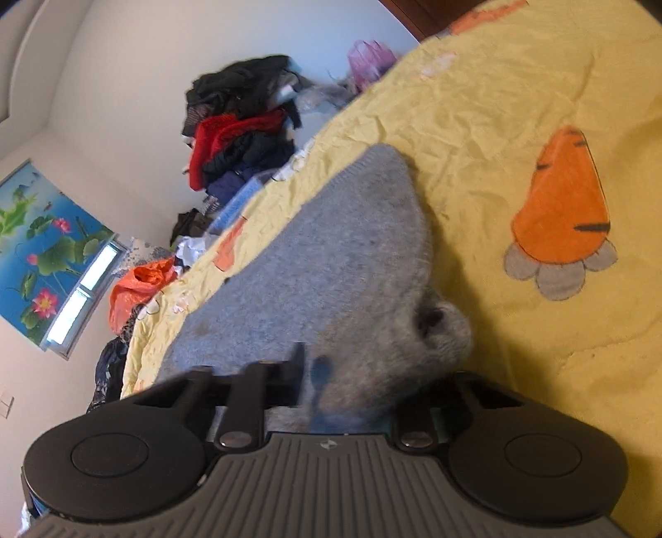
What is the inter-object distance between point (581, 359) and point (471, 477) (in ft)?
0.20

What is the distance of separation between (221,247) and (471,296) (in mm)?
533

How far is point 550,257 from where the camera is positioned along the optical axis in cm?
9.6

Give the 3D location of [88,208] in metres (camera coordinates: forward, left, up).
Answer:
(2.109, 2.147, 0.612)

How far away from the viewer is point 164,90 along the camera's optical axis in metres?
1.84

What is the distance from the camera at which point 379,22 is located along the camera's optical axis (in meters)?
1.50

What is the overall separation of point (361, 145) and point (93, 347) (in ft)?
7.75

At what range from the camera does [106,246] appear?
84.88 inches

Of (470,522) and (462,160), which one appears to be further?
(462,160)

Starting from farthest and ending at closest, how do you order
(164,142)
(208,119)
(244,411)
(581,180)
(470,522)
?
(164,142), (208,119), (581,180), (244,411), (470,522)

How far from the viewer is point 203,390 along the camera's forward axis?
3.01 inches

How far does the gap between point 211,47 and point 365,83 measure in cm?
116.7

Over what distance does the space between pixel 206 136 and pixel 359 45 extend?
1.01 meters

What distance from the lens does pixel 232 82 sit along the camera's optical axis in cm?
150.7

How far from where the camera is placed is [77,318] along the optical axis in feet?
5.72

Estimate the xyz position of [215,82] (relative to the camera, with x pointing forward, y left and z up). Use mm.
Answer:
(1489, 665, 1159)

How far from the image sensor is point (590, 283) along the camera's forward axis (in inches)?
3.06

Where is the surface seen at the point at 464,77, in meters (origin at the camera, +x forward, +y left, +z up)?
(0.233, -0.134, 0.195)

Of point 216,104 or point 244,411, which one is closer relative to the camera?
point 244,411

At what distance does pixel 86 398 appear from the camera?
5.069ft

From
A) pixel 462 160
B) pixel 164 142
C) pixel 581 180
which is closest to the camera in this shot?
pixel 581 180

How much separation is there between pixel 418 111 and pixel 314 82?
6.515 ft

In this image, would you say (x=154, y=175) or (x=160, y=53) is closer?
(x=160, y=53)
